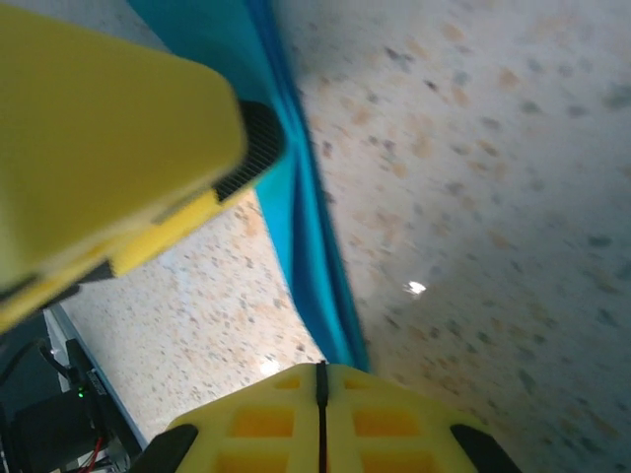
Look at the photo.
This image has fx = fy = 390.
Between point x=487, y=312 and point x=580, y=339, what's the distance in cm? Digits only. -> 1.5
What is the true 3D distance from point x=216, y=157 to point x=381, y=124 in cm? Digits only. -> 3.6
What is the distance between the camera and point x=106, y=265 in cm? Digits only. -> 10.7
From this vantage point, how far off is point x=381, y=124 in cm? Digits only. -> 7.9
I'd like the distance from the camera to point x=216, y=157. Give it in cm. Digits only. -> 6.1
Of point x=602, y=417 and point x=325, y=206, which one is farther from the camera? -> point x=325, y=206
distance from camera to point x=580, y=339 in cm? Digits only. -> 6.1
